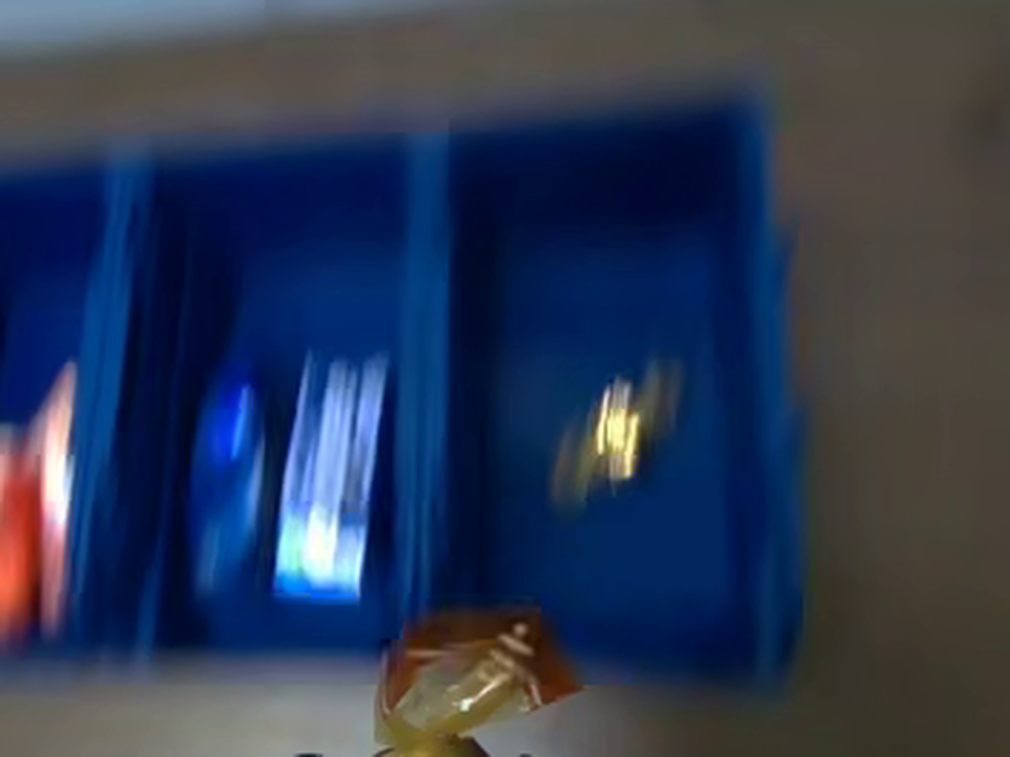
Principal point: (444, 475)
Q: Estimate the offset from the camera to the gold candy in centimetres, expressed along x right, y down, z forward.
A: 5.8, -1.3, 32.8
